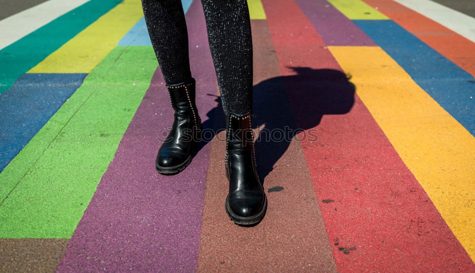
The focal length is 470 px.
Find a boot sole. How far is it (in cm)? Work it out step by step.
Location: (246, 219)
Edges: (227, 216), (265, 214)
Apparent size = √((265 - 227)² + (216 - 214)²) = 38 px
Physical size ≈ 9.4 cm
Distance = focal length × physical size / apparent size = 470 × 9.4 / 38 = 116.3 cm
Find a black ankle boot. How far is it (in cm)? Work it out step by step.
Location: (242, 173)
Edges: (236, 115), (248, 224)
Apparent size = √((248 - 236)² + (224 - 115)²) = 110 px
Physical size ≈ 28.7 cm
Distance = focal length × physical size / apparent size = 470 × 28.7 / 110 = 122.6 cm
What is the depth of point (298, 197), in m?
1.286
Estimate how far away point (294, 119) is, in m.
1.630
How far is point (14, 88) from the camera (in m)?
1.829
